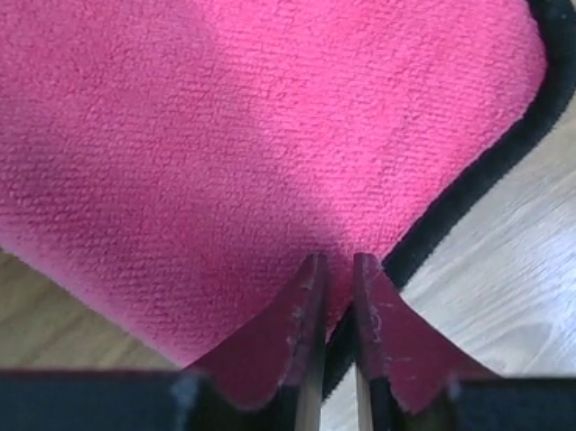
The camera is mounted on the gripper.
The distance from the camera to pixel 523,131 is 159mm.
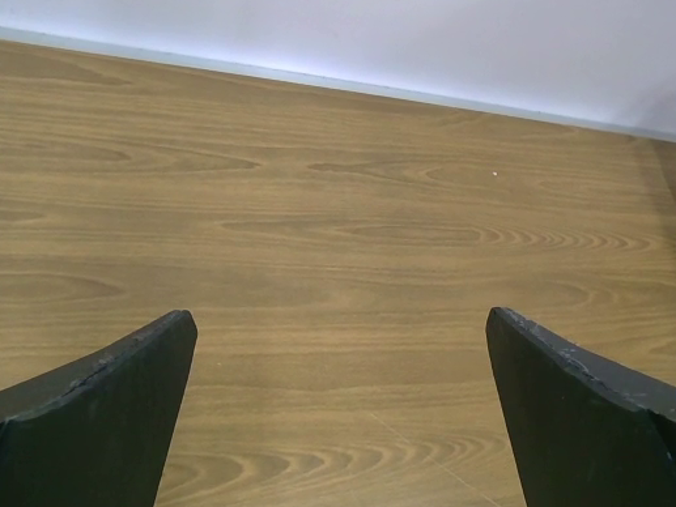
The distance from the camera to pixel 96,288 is 414mm.
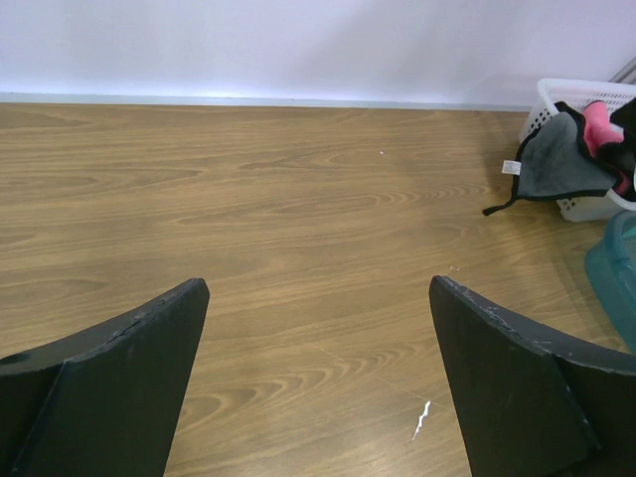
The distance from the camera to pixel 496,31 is 620mm.
